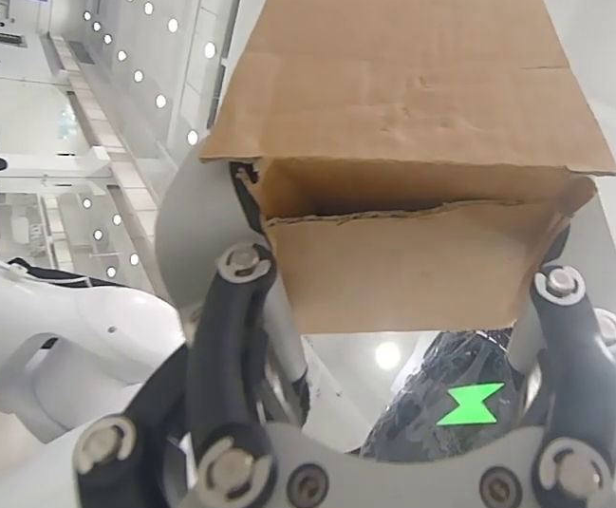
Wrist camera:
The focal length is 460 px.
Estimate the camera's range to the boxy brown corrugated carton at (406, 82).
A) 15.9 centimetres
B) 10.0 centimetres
B
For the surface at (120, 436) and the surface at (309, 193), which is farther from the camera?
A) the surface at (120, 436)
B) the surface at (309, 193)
B
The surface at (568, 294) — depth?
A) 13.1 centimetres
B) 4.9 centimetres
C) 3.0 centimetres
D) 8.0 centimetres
D
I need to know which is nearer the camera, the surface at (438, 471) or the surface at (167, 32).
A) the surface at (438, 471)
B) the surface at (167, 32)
A
